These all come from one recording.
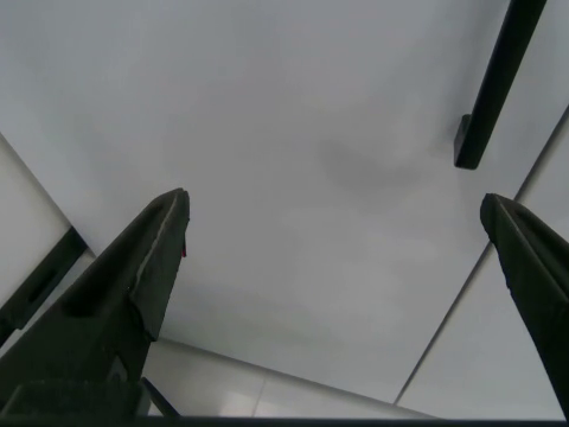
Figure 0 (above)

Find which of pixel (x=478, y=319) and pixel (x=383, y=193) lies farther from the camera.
pixel (x=478, y=319)
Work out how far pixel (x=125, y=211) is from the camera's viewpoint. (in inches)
15.1
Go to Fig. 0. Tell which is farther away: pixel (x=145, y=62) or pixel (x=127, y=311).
pixel (x=145, y=62)
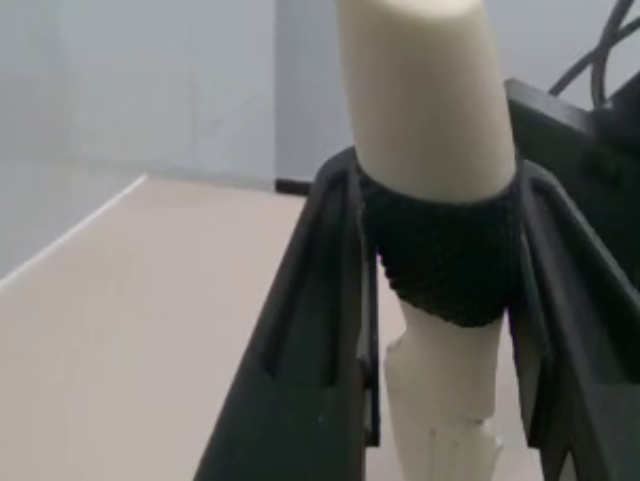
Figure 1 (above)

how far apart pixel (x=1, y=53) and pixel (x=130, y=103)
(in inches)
10.4
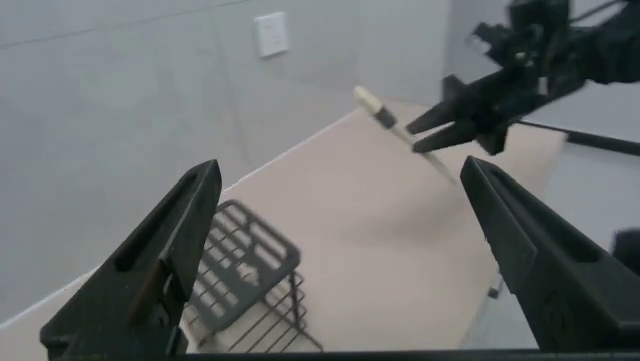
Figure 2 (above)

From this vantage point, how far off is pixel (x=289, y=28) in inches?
32.9
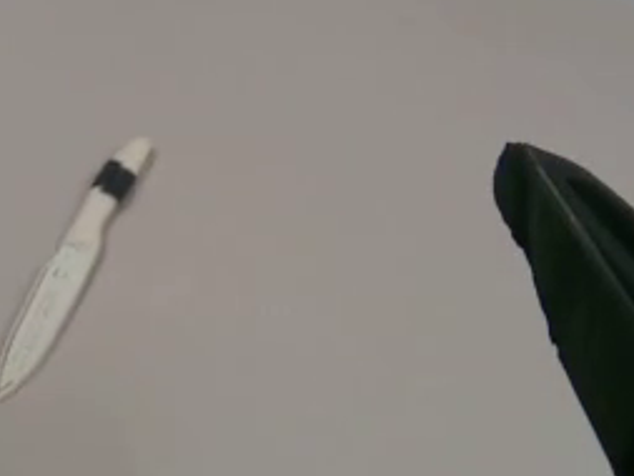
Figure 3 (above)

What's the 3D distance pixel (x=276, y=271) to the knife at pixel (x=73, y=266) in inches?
4.7
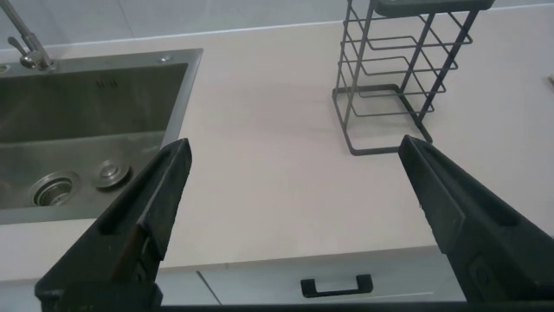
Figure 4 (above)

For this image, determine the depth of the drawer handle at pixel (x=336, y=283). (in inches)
17.0
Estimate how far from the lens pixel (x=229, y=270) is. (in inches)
13.5
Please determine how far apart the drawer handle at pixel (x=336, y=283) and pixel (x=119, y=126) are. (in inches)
25.1
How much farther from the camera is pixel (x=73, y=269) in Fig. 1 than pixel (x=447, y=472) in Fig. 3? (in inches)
15.1
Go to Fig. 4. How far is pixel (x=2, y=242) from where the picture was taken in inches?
13.5
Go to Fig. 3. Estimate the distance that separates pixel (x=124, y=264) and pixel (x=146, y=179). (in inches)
2.8
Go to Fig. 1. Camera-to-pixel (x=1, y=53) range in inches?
28.5
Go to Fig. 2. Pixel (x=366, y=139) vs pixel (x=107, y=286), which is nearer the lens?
pixel (x=107, y=286)
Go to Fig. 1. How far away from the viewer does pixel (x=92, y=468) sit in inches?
21.3
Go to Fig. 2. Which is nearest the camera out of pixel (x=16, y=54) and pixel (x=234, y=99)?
pixel (x=16, y=54)
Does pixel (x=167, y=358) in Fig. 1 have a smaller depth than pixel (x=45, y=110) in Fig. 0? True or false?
false
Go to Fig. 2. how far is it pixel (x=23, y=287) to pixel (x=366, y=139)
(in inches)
32.8
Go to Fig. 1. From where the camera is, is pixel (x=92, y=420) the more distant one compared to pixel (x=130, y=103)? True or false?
false
